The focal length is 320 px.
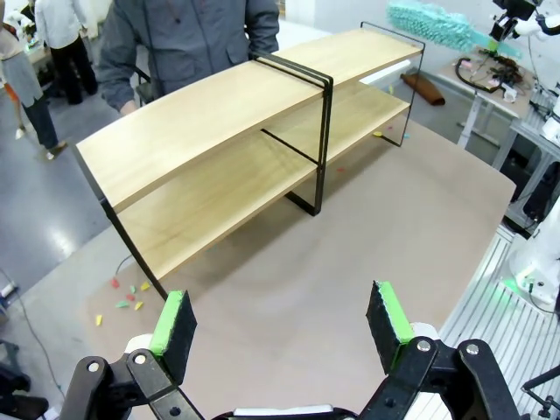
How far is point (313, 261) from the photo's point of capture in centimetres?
70.0

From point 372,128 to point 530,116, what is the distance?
61.27 inches

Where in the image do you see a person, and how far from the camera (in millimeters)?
(188, 36), 765 millimeters

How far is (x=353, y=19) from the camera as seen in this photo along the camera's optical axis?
2368 millimetres

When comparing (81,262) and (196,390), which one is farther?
(81,262)

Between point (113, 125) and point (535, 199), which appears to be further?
point (535, 199)

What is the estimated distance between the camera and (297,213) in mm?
787

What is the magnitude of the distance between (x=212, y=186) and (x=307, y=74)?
0.28 m

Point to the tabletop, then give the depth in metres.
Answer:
(386, 237), 0.737 metres

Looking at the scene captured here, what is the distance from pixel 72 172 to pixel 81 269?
98.8cm

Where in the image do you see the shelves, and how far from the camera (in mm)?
(230,112), 477 mm

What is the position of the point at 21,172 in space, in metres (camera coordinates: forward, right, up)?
(2.129, -2.286, 0.370)

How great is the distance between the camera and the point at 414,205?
80.2 centimetres

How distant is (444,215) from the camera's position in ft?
2.55

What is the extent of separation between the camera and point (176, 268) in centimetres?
50.7

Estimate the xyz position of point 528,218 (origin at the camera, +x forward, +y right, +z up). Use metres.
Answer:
(1.669, 1.670, -0.025)

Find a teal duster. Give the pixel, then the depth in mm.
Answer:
(433, 25), 649 mm

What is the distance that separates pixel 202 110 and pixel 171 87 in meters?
0.47

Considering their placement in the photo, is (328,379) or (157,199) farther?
(157,199)

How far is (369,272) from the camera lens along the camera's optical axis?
678 mm

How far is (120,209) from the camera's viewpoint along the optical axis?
369mm
